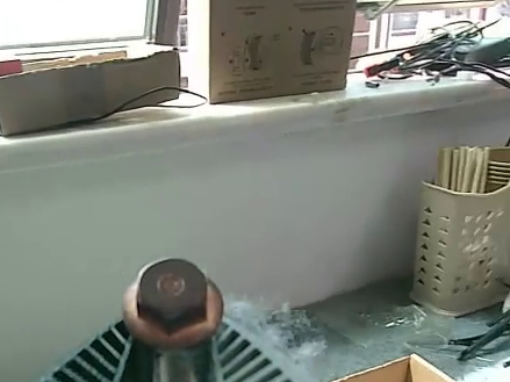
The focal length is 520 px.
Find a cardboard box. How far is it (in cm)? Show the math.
Location: (270, 20)
Endpoints: (188, 30), (352, 30)
Span in pixels = 352 - 188 = 164 px
Actual span ~ 18.1 cm
Distance from the camera = focal length * actual span / span in pixels = 520 * 18.1 / 164 = 57.4 cm
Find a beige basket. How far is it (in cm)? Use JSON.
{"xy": [476, 238], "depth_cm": 59.9}
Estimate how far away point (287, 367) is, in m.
0.104
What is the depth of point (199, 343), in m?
0.116
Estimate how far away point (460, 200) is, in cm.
57.4
